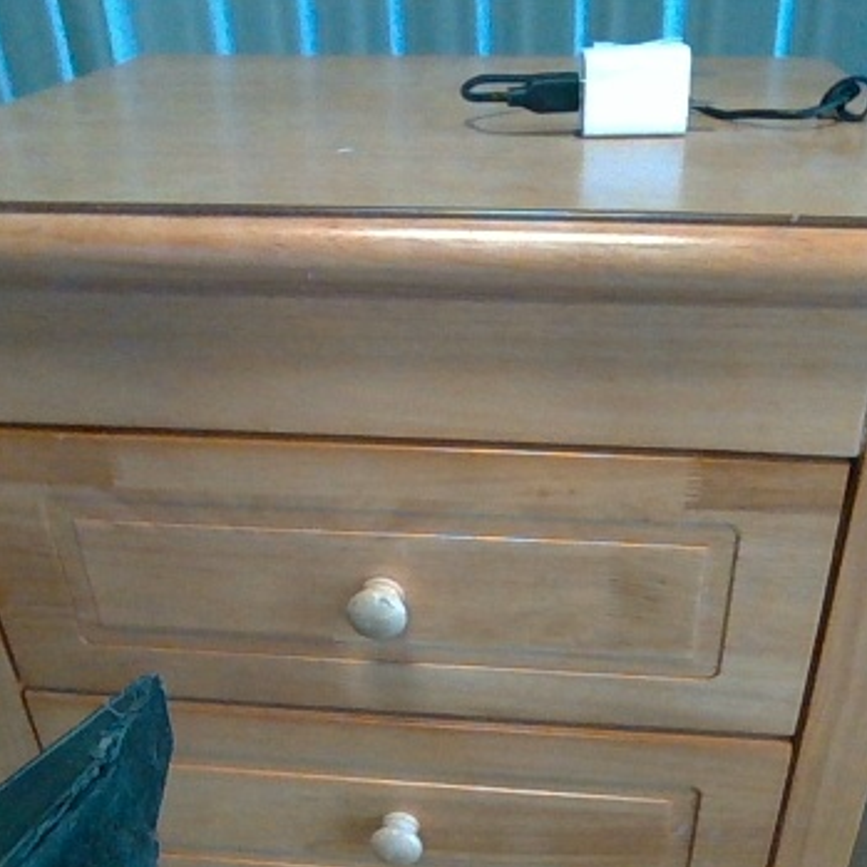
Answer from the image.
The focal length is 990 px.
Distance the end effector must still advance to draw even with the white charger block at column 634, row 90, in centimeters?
37.9 centimeters
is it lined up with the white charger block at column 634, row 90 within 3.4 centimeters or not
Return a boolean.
False
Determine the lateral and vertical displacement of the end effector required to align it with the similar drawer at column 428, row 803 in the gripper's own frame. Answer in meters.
0.033 meters to the left, 0.323 meters down
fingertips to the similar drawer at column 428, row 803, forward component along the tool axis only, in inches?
10.8 inches
